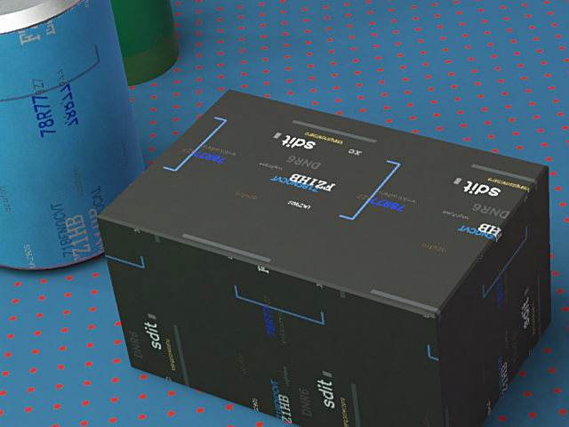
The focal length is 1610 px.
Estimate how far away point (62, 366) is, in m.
0.56
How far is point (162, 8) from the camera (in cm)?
69.7
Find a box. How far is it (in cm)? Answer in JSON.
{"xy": [332, 268], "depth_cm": 48.4}
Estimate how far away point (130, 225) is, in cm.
51.3
